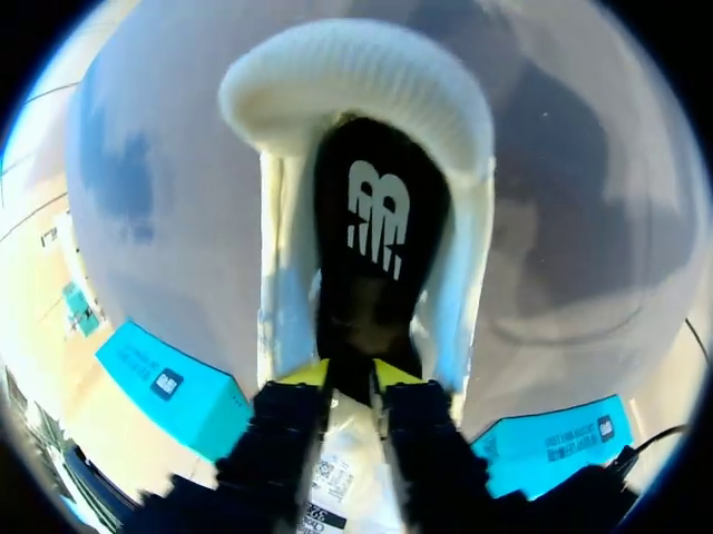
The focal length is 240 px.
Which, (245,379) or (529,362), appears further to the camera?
(245,379)

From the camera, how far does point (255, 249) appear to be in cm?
18.2

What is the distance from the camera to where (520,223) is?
0.13m

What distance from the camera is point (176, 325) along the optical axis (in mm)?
280

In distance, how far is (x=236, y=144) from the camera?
0.461 feet

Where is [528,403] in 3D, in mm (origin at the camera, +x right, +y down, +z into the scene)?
(237, 179, 218)

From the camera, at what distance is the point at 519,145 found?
0.344 ft

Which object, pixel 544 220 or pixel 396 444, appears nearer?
pixel 396 444

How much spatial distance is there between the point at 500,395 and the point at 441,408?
223 mm

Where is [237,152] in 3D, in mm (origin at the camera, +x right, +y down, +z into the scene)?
(-87, -89, 144)

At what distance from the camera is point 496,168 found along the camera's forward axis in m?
0.12

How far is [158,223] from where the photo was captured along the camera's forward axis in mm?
192

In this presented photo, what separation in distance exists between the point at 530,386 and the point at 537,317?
0.12 m

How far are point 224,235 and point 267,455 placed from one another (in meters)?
0.18

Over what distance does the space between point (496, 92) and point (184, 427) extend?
47.0 centimetres

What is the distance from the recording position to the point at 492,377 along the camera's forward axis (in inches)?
7.93

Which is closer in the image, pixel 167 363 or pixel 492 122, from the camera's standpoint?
pixel 492 122

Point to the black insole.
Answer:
[374,221]
